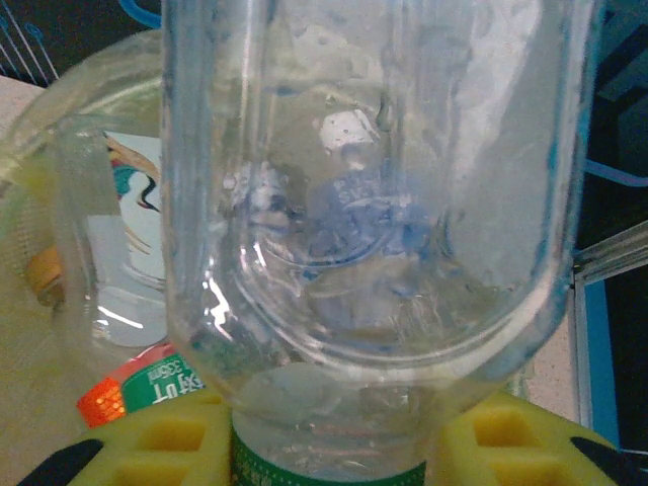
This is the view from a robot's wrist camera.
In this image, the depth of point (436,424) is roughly 6.6 centimetres.
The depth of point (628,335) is 51.9 centimetres.
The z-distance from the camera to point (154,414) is 7.1 centimetres.
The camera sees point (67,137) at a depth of 18.5 centimetres.
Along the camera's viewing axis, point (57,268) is 19.3 centimetres out.
